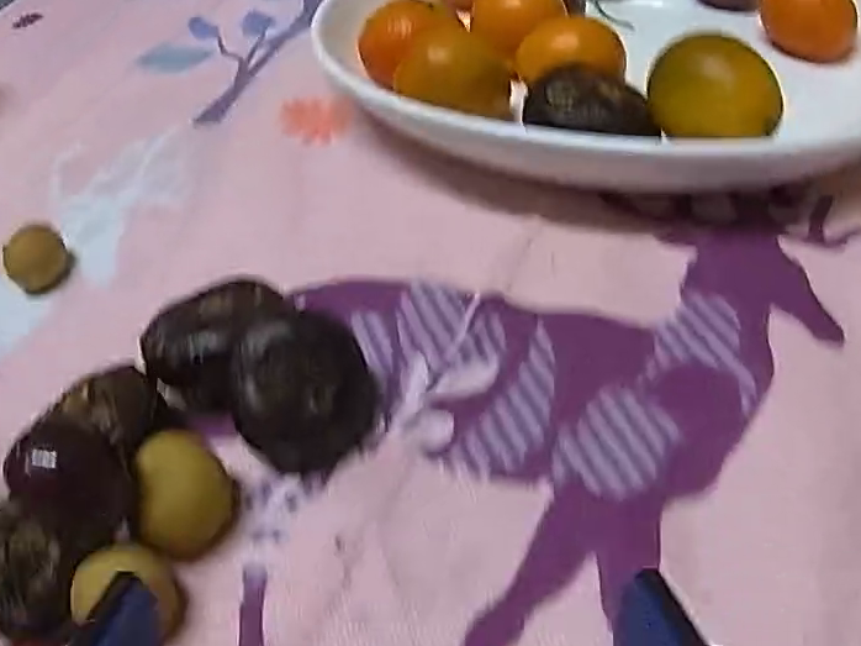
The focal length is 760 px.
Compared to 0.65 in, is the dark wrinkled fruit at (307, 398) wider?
Yes

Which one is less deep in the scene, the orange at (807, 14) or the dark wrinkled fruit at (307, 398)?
The dark wrinkled fruit

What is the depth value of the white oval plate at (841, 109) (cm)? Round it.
Around 23 cm

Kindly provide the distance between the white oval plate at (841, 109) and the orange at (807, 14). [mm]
Around 48 mm

